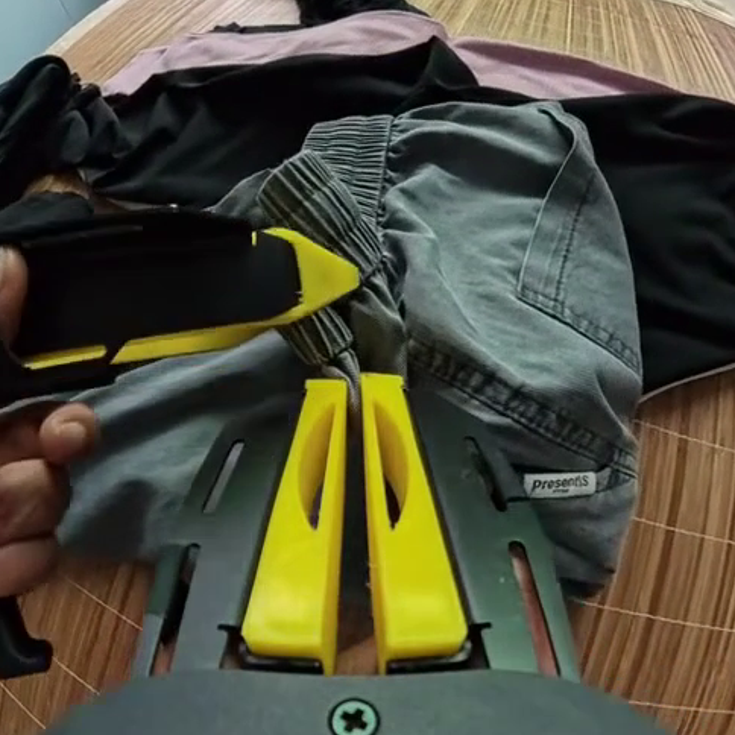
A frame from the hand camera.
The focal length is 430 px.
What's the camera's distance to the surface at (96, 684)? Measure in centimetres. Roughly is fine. 23
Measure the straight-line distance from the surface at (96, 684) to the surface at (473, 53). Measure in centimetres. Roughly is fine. 74
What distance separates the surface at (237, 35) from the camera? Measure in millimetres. 539
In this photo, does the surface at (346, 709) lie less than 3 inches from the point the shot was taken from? yes
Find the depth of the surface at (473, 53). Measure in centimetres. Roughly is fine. 43
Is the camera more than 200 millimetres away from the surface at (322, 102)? yes
